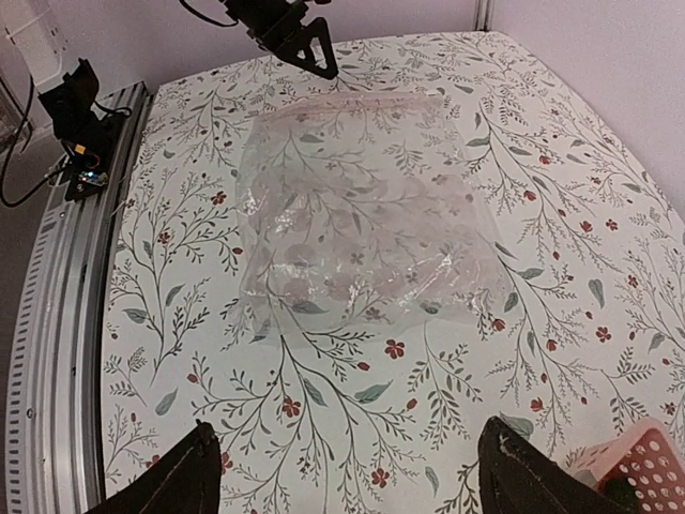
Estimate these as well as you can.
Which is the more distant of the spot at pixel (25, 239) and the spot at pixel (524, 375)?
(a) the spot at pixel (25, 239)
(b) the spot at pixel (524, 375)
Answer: (a)
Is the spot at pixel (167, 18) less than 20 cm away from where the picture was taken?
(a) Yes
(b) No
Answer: (b)
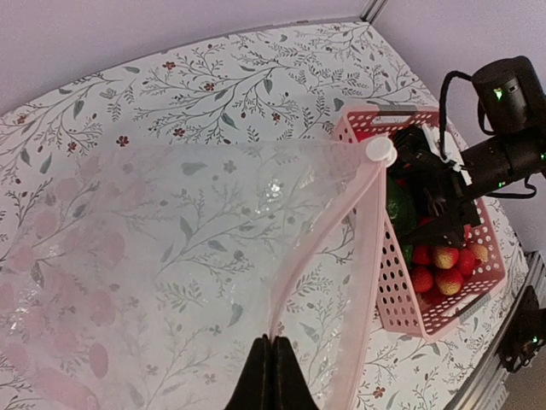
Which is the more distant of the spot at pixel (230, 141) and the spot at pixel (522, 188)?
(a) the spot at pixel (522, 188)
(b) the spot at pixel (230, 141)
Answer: (a)
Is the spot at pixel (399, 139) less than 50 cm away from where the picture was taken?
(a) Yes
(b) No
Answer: (a)
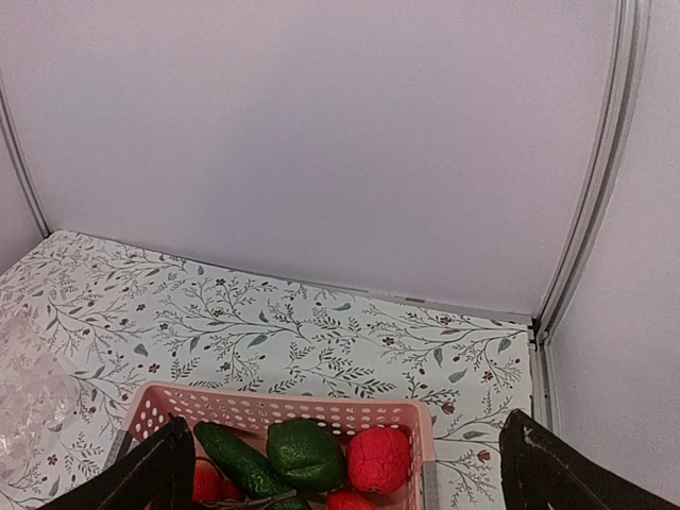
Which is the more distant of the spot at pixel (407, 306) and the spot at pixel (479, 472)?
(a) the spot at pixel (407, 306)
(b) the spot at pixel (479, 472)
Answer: (a)
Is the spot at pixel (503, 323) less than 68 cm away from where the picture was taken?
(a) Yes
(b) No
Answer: (a)
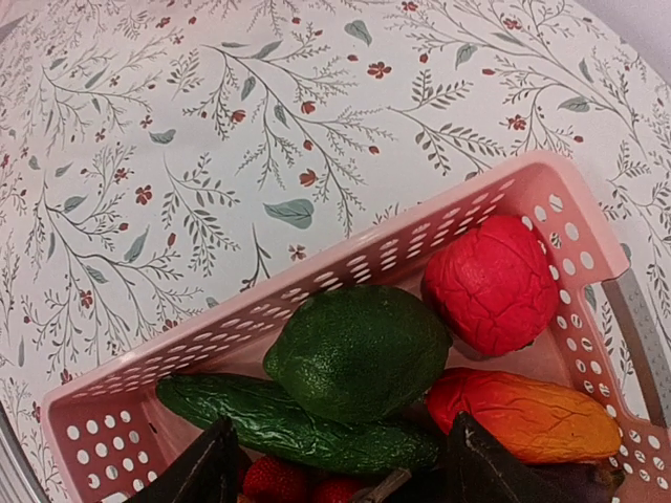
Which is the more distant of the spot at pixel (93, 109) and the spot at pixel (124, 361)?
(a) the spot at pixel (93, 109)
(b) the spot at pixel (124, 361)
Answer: (a)
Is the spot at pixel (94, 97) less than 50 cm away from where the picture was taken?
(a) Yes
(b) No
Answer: (a)
